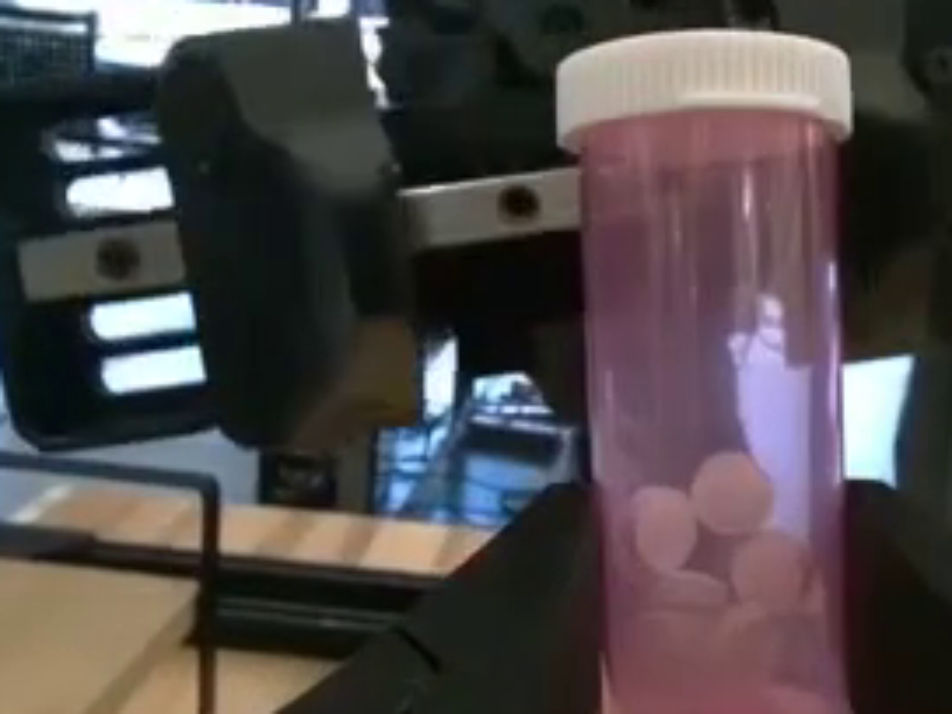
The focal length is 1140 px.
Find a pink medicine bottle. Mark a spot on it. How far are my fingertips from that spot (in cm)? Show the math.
Where the fingertips would meet: pixel (715, 538), depth ≈ 11.0 cm
Pink medicine bottle: pixel (705, 113), depth ≈ 9.8 cm
Forward = object depth - fingertip depth = 9.8 - 11.0 = -1.2 cm
Right of the fingertips ≈ -0.2 cm
Down from the fingertips ≈ -3.9 cm
Distance = √(forward² + right² + down²) = √((-1.2)² + (-0.2)² + (-3.9)²) = 4.1 cm
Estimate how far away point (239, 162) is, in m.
0.15
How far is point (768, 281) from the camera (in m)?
0.10
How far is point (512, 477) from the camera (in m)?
2.80
